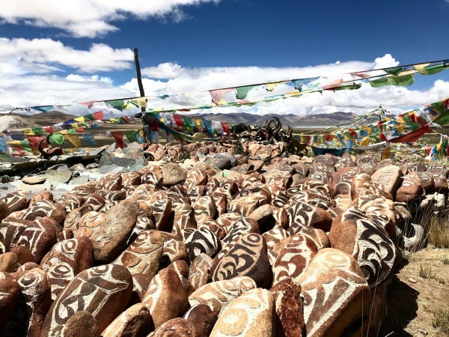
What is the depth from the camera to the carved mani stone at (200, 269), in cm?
304.6
